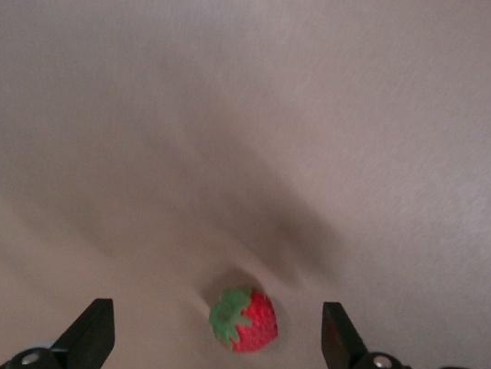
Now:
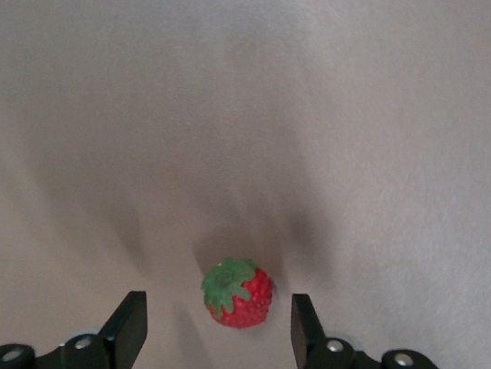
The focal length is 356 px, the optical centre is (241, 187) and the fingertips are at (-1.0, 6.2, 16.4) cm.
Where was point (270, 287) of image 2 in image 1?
[270, 306]
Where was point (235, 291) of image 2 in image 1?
[237, 321]
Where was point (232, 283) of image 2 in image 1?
[232, 314]
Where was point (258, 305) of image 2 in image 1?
[262, 326]
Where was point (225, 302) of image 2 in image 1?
[231, 334]
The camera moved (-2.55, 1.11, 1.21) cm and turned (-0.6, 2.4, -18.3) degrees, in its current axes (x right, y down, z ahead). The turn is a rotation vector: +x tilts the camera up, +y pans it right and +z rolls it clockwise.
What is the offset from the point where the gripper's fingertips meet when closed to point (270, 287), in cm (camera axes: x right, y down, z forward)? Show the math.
Match in image 1: (270, 306)
Lens distortion: small
Corrected for the turn = (270, 306) rotated by (0.6, -2.4, 18.3) degrees = (217, 303)
Parallax in x = 217 - 270 = -53 px
Pixels from centre = 217 - 241 = -24 px
Depth = (focal length × move right - pixels from centre × move ahead) / parallax = (356 × (-2.55) - (-24) × 1.21) / (-53) = (-907.8 - (-29.04)) / (-53) = -878.76 / (-53) = 16.6 cm
Right of the camera = (x - centre x) × depth / focal length = (270 - 241) × 16.6 / 356 = 1.4 cm
Down from the camera = (y - centre y) × depth / focal length = (287 - 187) × 16.6 / 356 = 4.7 cm
Offset = (right, down, depth) - fingertips = (1.4, 4.7, 16.6) - (-1.0, 6.2, 16.4) = (2.4, -1.5, 0.2) cm
If I closed now, would that point be between the fingertips? maybe
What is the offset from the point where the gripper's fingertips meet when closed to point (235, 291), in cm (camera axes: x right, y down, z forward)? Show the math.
Match in image 1: (237, 321)
Lens distortion: small
Corrected for the turn = (237, 321) rotated by (0.6, -2.4, 18.3) degrees = (181, 307)
Parallax in x = 181 - 235 = -54 px
Pixels from centre = 181 - 241 = -60 px
Depth = (focal length × move right - pixels from centre × move ahead) / parallax = (356 × (-2.55) - (-60) × 1.21) / (-54) = (-907.8 - (-72.6)) / (-54) = -835.2 / (-54) = 15.5 cm
Right of the camera = (x - centre x) × depth / focal length = (235 - 241) × 15.5 / 356 = -0.3 cm
Down from the camera = (y - centre y) × depth / focal length = (291 - 187) × 15.5 / 356 = 4.5 cm
Offset = (right, down, depth) - fingertips = (-0.3, 4.5, 15.5) - (-1.0, 6.2, 16.4) = (0.7, -1.7, -0.9) cm
If I closed now, would that point be between the fingertips? maybe
